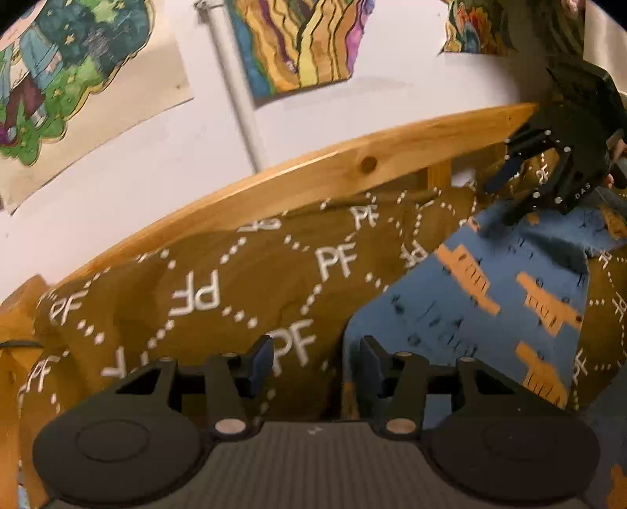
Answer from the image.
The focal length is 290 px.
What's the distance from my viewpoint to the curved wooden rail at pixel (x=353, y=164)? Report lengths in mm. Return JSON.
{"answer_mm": 289}
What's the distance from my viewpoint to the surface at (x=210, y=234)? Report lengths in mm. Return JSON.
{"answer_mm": 211}
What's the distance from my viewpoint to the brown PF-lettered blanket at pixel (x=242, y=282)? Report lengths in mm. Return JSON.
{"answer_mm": 193}
